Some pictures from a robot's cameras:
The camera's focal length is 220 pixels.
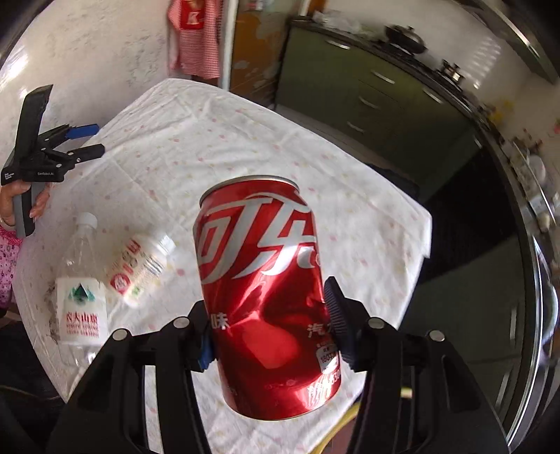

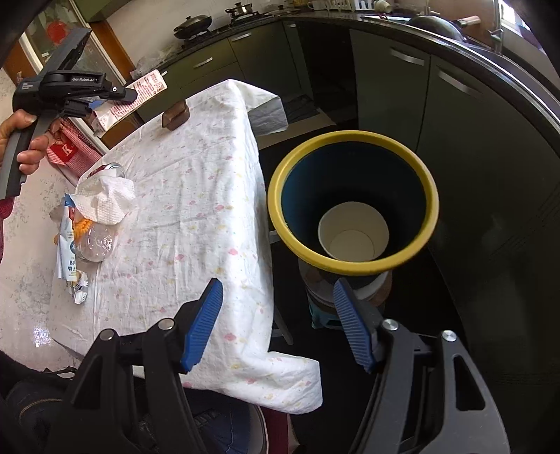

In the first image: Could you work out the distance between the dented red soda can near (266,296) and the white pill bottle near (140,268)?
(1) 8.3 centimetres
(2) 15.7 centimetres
2
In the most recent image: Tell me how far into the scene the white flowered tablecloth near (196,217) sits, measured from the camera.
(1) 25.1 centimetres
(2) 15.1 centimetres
1
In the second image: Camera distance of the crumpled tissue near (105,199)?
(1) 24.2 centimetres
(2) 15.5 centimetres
1
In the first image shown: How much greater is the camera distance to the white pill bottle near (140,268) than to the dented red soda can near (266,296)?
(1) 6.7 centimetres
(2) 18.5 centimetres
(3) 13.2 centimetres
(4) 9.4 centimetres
4
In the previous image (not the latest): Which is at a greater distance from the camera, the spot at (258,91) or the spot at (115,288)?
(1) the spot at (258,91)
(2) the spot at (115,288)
1
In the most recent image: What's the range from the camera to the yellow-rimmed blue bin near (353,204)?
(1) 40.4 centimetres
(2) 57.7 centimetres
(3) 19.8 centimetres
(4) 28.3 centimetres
1
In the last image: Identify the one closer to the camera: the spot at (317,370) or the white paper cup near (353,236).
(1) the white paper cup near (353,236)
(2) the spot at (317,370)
2
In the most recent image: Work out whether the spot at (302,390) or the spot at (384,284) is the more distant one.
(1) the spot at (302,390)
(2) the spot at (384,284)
2
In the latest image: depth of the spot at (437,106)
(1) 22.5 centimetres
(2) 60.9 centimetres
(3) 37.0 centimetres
3
